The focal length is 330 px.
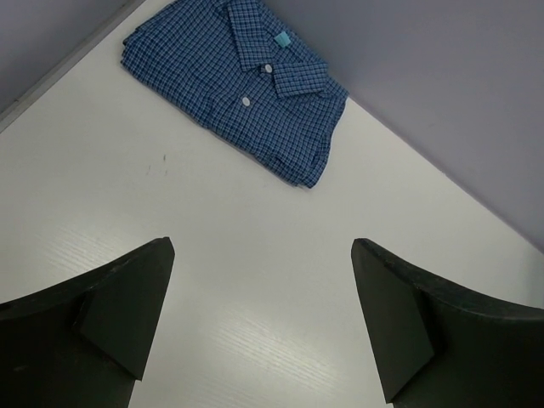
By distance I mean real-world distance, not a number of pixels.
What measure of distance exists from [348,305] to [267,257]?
0.139m

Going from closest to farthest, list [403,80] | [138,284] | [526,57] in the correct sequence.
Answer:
1. [138,284]
2. [526,57]
3. [403,80]

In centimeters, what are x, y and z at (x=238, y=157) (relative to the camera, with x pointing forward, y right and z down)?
(46.1, -5.0, -7.1)

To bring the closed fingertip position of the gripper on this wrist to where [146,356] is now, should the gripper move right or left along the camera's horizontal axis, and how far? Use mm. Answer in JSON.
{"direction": "left", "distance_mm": 42}

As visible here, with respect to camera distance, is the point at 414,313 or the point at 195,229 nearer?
the point at 414,313

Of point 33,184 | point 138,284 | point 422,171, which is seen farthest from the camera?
point 422,171

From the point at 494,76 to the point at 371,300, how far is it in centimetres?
48.2

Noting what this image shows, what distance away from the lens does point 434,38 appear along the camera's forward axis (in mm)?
452

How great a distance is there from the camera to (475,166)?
0.602m

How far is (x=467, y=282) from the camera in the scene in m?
0.586

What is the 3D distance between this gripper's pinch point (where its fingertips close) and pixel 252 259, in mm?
286

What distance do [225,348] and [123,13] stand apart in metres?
0.458

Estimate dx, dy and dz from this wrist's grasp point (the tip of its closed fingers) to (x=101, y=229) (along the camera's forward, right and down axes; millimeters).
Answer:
(216, -185, 6)

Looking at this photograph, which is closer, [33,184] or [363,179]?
[33,184]

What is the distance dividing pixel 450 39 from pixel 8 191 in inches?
22.15

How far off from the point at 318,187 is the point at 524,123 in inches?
12.84

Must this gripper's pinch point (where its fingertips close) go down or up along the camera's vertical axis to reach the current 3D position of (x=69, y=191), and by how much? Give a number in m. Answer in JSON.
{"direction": "up", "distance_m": 0.035}

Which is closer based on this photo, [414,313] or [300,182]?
[414,313]

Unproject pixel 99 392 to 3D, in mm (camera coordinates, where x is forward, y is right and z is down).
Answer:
(90, -48, 50)

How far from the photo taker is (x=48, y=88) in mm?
383

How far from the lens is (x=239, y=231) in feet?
1.418

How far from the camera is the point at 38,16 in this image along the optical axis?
0.362 metres

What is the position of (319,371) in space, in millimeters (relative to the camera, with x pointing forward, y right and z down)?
(428, 58, 210)

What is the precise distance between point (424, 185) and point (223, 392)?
47.6 centimetres

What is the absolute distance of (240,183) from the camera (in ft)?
1.481

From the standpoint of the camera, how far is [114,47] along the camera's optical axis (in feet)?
1.400

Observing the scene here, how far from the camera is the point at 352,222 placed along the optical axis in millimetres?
514
